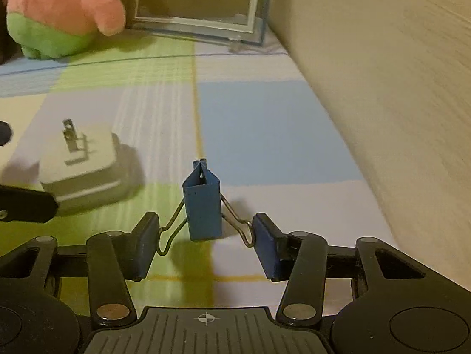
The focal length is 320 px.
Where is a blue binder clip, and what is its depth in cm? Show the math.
Location: (200, 186)
Opposite edges: (184, 201), (221, 197)
Size in pixels = sqrt((221 - 184)**2 + (201 - 197)**2) = 37 px
Real size ~ 1.7 cm
Depth = focal length * real size / size in pixels = 320 * 1.7 / 37 = 14.7 cm
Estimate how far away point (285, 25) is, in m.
0.392
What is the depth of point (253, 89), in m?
0.309
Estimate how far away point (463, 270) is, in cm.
10.5
